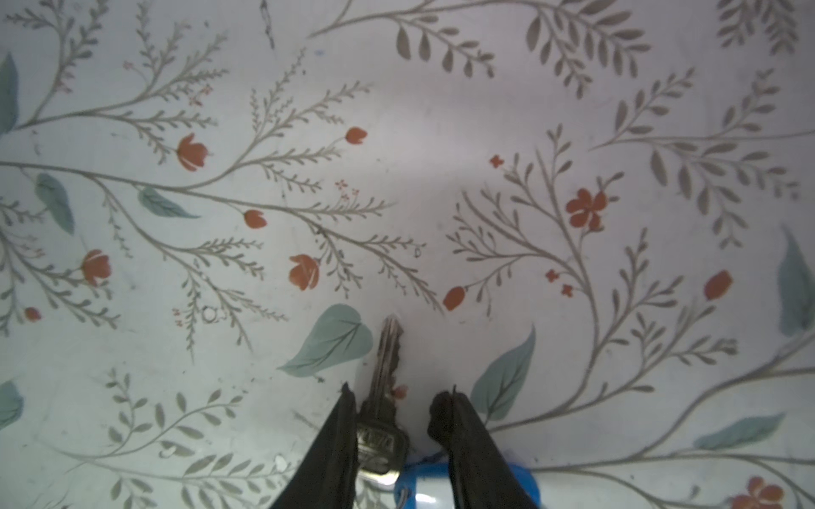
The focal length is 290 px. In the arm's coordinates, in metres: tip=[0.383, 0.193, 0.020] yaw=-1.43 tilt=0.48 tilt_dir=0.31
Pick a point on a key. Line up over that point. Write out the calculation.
Key: at (382, 397)
Spot straight below the gripper: (403, 403)
Gap right in the image: about -0.007 m
Gap up in the image: about 0.002 m
Image right, in the arm's axes = (cos(yaw), sin(yaw)) = (cos(-1.43), sin(-1.43)) = (0.140, -0.990)
Image up, in the arm's axes = (-sin(yaw), cos(yaw)) = (0.990, 0.140)
Move = gap right * image right + gap up * image up = -0.007 * (0.140, -0.990) + 0.002 * (0.990, 0.140) = (0.001, 0.007) m
New position = tip + move = (0.383, 0.193) + (0.001, 0.007) = (0.384, 0.200) m
Length of the move = sqrt(0.001^2 + 0.007^2) = 0.007 m
Lined up to begin with (within 0.02 m)? 0.007 < 0.02, so yes
